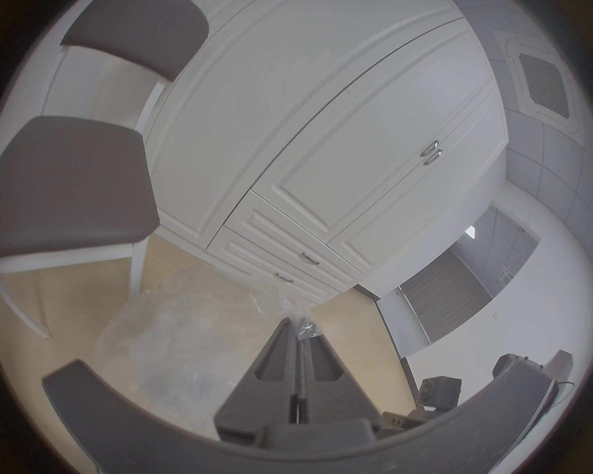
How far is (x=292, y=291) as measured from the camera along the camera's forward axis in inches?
35.48

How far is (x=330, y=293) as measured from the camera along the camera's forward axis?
95.8cm

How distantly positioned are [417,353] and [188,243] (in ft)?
8.169

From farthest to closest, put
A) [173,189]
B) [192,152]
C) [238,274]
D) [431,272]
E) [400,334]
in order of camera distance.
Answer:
[431,272], [400,334], [238,274], [173,189], [192,152]

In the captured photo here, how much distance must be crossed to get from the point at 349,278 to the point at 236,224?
66.6 centimetres

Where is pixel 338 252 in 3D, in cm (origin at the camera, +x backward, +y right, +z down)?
(-74.4, 20.1, 6.9)

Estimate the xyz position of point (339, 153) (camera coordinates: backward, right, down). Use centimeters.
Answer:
(-47.7, 14.2, -27.5)

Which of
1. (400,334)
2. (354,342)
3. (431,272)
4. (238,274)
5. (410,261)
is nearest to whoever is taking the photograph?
(238,274)

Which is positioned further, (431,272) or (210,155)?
(431,272)

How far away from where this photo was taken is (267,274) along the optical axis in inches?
31.09

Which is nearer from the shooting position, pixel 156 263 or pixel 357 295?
pixel 156 263

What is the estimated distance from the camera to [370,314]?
1.804 m

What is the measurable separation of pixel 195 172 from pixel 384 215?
29.78 inches

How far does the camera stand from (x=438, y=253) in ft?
5.868

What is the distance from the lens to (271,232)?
0.632 meters

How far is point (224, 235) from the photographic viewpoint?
2.042 feet

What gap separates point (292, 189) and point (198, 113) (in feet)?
1.276

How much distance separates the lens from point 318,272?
0.812 metres

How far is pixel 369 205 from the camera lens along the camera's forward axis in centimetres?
60.6

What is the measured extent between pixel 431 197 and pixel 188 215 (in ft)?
3.495

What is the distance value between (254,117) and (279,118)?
0.072m

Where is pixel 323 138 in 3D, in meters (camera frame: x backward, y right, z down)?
(-0.444, 0.084, -0.307)

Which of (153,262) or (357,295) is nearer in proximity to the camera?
(153,262)
